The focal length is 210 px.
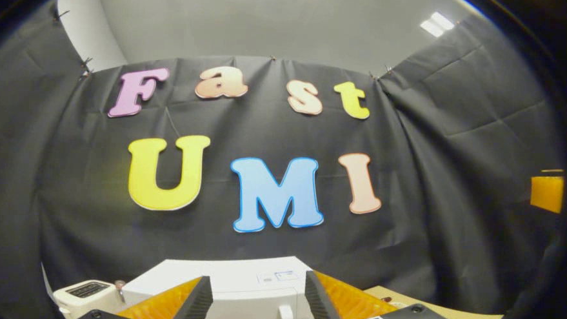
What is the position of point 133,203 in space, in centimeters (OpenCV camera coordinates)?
(-54.4, 17.1, 59.3)

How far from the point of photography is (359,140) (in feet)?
3.394

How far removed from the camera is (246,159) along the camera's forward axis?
2.628 feet

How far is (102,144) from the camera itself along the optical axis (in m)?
0.642

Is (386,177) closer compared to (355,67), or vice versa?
(386,177)

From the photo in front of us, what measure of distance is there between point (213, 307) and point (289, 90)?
1.085m

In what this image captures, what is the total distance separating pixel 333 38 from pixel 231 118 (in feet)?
6.113

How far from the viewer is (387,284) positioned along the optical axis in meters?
0.697

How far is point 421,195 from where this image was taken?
0.929 m

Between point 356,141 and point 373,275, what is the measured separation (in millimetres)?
736

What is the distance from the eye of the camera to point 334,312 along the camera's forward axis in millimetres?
75

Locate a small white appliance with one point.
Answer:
(83, 296)

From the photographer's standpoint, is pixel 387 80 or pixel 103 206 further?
pixel 387 80

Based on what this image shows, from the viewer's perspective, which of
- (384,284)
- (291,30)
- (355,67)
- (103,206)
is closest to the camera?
(103,206)

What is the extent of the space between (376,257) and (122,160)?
117.8cm

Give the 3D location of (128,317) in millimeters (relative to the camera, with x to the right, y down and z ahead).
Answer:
(-75, 87, 49)

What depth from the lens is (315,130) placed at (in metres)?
0.970

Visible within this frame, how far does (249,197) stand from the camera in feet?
2.446

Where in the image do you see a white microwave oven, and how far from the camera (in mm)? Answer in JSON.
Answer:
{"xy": [237, 318], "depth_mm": 262}
